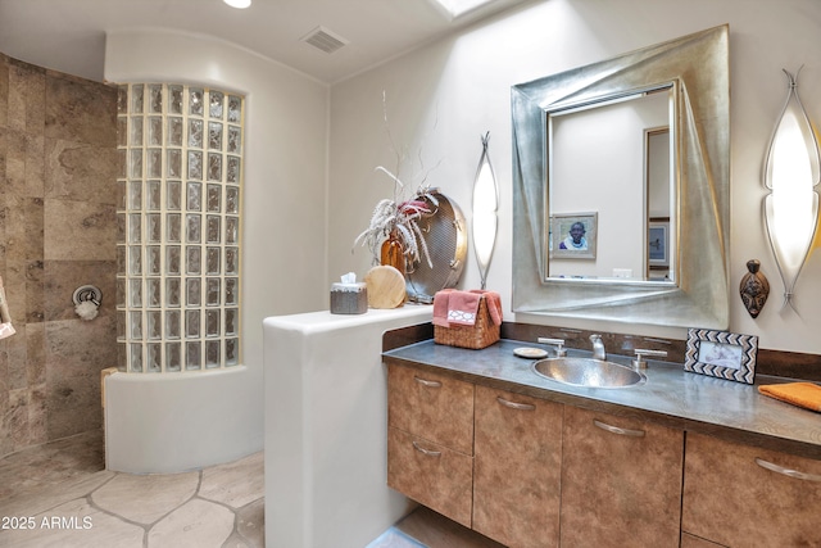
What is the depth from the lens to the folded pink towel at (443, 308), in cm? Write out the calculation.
Edge pixels: (445, 289), (441, 326)
True span across the view ~ 18.9 cm
Span in the image = sqrt((445 - 441)**2 + (326 - 289)**2) = 37 px
Focal length ~ 380 px
Distance from the camera = focal length * true span / span in the image = 380 * 18.9 / 37 = 194.1 cm
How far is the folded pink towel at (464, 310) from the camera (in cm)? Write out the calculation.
Edge pixels: (466, 291), (461, 324)
True span across the view ~ 16.4 cm
Span in the image = sqrt((466 - 461)**2 + (324 - 291)**2) = 33 px
Distance from the camera = focal length * true span / span in the image = 380 * 16.4 / 33 = 188.8 cm
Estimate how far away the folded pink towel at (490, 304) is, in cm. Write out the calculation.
Edge pixels: (475, 289), (499, 325)
True span across the view ~ 21.6 cm
Span in the image = sqrt((499 - 475)**2 + (325 - 289)**2) = 43 px
Distance from the camera = focal length * true span / span in the image = 380 * 21.6 / 43 = 190.9 cm
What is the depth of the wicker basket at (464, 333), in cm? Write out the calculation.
Edge pixels: (433, 322), (502, 321)
True span across the view ~ 33.8 cm
Span in the image = sqrt((502 - 433)**2 + (322 - 321)**2) = 69 px
Distance from the camera = focal length * true span / span in the image = 380 * 33.8 / 69 = 186.1 cm
